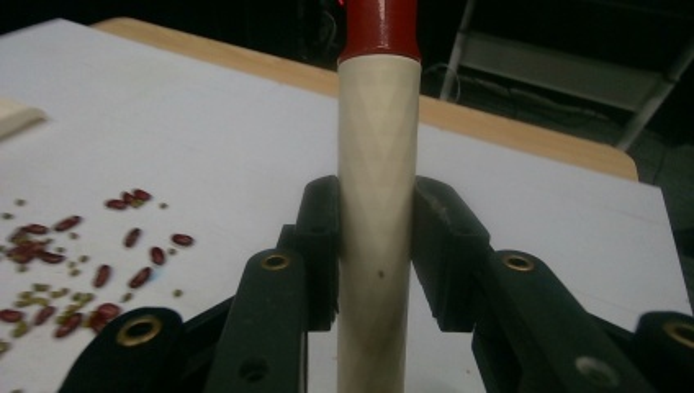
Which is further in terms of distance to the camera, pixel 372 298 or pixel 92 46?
pixel 92 46

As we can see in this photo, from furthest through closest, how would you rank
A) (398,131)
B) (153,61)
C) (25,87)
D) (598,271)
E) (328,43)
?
(328,43)
(153,61)
(25,87)
(598,271)
(398,131)

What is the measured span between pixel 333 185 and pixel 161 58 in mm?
469

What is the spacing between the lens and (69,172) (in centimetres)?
29.8

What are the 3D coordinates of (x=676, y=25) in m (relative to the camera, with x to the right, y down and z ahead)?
(1.106, -0.572, 1.189)

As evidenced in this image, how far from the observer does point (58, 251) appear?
9.41 inches

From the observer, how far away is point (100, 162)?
309 millimetres

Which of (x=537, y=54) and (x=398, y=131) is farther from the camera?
(x=537, y=54)

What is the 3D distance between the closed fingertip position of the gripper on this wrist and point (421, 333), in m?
0.132

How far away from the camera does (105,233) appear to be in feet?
0.831

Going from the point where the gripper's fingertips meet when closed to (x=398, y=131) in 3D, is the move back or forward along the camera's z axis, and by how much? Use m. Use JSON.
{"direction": "back", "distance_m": 0.023}

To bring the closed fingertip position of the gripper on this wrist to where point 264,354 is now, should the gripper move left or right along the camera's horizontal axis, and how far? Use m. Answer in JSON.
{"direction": "left", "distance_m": 0.021}

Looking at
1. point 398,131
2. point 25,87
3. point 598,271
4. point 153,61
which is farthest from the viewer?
point 153,61

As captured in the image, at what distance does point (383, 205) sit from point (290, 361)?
50mm

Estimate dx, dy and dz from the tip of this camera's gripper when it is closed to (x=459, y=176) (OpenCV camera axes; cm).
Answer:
(9.4, -2.5, 21.2)

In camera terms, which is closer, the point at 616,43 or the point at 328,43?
the point at 616,43

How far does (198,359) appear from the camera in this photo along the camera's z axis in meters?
0.065

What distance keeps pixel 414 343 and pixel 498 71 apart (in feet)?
5.205

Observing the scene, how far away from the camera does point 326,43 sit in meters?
1.806

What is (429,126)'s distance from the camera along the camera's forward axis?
0.379 meters

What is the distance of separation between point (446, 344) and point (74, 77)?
1.593 feet

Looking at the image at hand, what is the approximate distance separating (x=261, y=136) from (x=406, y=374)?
24.8 centimetres

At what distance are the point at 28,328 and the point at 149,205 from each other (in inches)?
4.12

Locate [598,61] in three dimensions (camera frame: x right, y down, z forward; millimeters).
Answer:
(963, -516, 1349)

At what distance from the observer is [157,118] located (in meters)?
0.363

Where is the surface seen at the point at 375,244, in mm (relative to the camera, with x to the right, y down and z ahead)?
(8, 13, 93)

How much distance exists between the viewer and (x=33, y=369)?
187 millimetres
